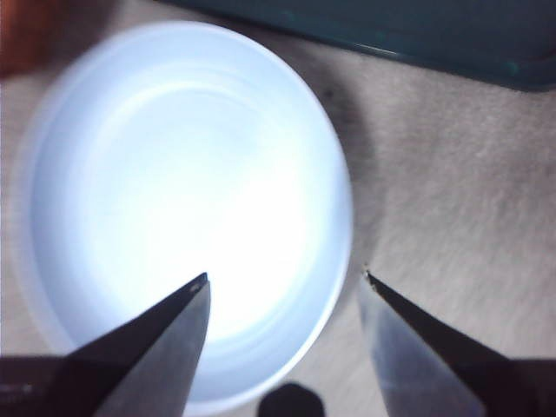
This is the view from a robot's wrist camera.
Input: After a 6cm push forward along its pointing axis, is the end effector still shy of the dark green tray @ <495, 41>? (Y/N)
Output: Y
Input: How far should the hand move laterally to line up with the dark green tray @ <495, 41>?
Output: right: 9.2cm
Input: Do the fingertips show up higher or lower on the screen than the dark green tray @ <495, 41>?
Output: lower
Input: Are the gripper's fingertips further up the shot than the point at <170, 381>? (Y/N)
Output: Y
